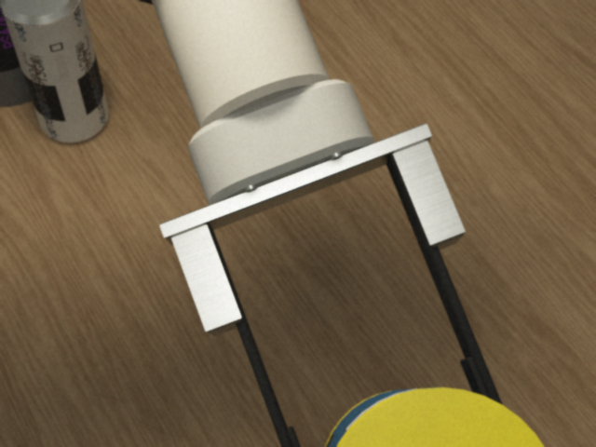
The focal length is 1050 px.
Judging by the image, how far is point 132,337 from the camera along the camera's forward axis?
0.71m

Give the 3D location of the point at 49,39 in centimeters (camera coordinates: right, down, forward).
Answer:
(-16.5, -12.2, 69.9)

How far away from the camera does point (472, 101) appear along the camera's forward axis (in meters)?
0.82

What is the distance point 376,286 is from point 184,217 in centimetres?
35.3

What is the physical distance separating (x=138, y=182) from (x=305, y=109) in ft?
1.33

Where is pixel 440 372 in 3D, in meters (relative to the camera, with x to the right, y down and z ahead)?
(0.094, 0.098, 0.695)

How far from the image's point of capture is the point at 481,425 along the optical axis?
0.991 feet

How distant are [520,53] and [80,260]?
0.38 meters

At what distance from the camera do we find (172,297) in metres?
0.72

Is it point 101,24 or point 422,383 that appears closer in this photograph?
point 422,383

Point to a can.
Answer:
(59, 66)

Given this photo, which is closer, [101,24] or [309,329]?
[309,329]

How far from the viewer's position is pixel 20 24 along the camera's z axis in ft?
2.26

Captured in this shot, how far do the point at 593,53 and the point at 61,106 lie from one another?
16.55 inches

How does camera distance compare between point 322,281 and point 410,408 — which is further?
point 322,281

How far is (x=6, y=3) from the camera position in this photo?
69.2 centimetres

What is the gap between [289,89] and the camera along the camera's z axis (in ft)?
1.28

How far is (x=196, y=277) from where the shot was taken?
389 millimetres
